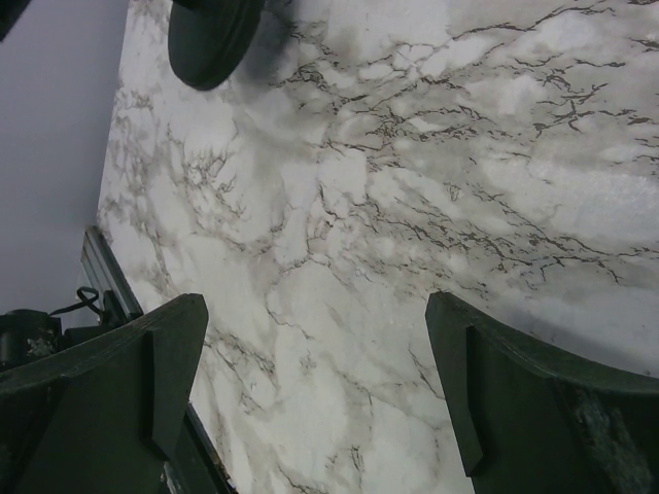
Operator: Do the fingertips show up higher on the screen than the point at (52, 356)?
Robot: yes
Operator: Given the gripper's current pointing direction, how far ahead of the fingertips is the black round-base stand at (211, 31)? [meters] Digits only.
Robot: 0.191
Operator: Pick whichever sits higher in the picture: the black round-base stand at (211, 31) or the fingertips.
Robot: the black round-base stand at (211, 31)
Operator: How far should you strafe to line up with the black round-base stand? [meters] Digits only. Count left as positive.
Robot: 0.070
